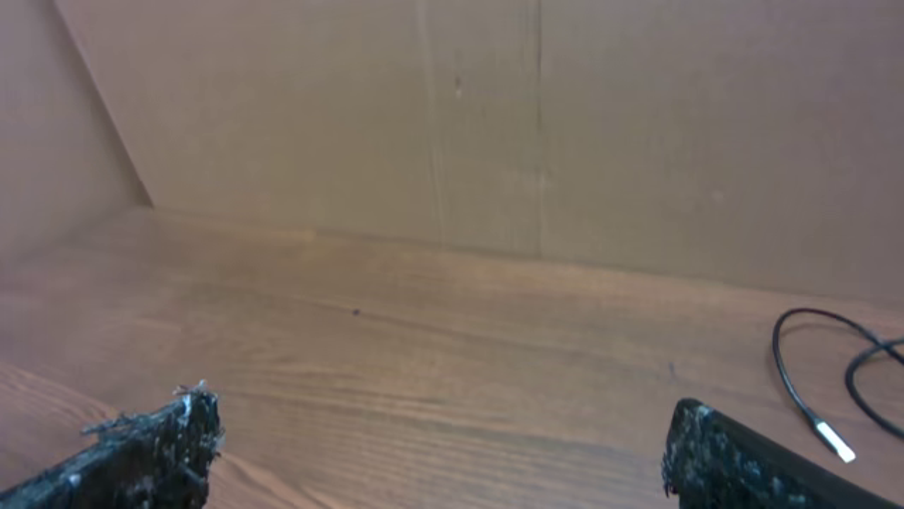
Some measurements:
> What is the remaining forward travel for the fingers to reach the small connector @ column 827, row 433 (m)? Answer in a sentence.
For the fingertips to be even with the small connector @ column 827, row 433, the arm must advance 0.198 m.
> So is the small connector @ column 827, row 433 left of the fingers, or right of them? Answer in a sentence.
To center on the small connector @ column 827, row 433, the arm must translate right.
